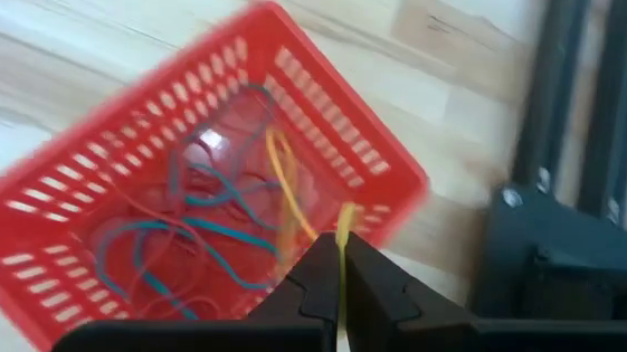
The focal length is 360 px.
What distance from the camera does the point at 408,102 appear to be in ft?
0.78

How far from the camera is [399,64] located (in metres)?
0.24

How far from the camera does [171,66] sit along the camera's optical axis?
0.15 metres

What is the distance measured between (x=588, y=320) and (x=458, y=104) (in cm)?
14.2

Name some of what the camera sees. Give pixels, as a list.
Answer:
- yellow rubber band (288, 181)

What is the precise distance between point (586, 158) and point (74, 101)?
319 millimetres

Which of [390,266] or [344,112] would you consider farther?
[344,112]

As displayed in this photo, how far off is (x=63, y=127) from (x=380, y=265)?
18.2 cm

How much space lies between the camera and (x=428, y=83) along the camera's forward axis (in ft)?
0.80

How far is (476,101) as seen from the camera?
0.25m

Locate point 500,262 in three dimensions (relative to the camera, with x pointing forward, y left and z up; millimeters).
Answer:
(207, -105, -49)

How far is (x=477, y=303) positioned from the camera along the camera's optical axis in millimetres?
202

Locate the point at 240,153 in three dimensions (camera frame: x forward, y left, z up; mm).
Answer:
(201, 40, 12)

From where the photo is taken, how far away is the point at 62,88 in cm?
18.6

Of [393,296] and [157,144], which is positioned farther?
[157,144]

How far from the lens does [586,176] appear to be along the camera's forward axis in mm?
247

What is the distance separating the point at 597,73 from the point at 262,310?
315 mm

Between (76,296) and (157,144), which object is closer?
(76,296)
